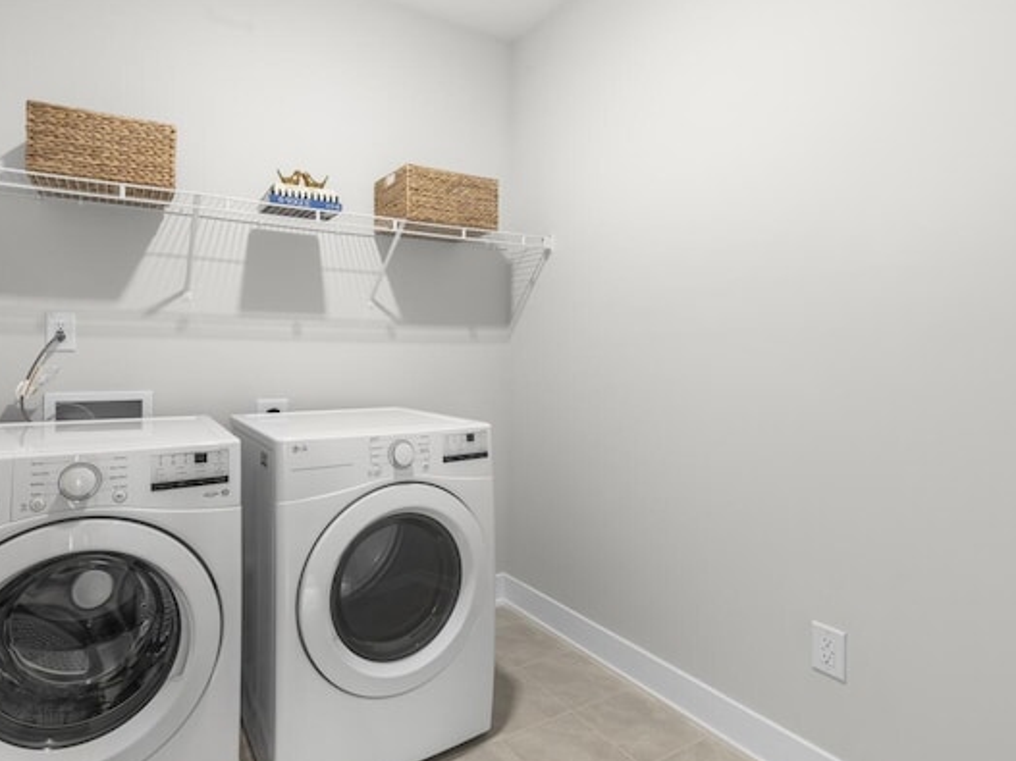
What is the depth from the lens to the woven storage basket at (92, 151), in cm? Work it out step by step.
Edges: (24, 142), (177, 169)
Physical size parallel to the image plane ≈ 39.9 cm
Size in the image = √((177 - 24)² + (169 - 142)²) = 155 px
Focal length ≈ 610 px
Depth = focal length × physical size / size in the image = 610 × 39.9 / 155 = 157.0 cm
